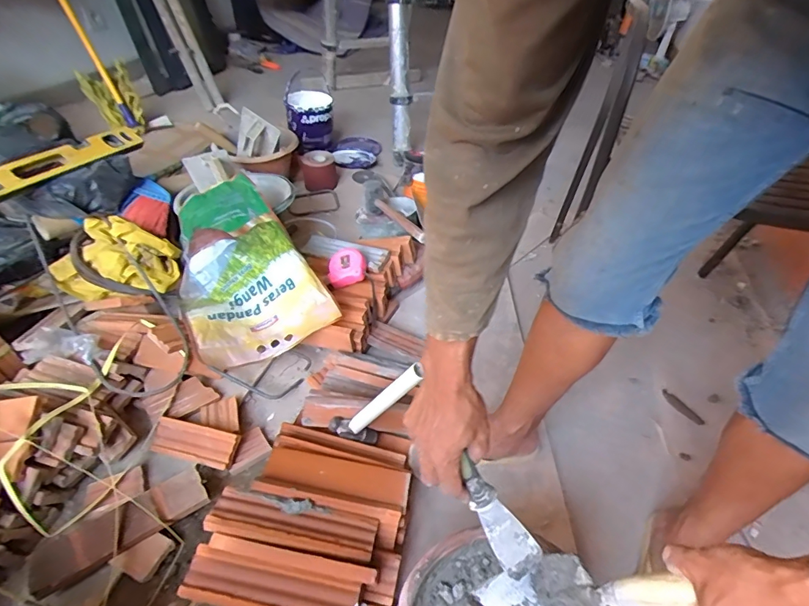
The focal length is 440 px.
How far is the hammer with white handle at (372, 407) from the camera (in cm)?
70.7
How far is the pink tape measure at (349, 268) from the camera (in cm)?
101.8
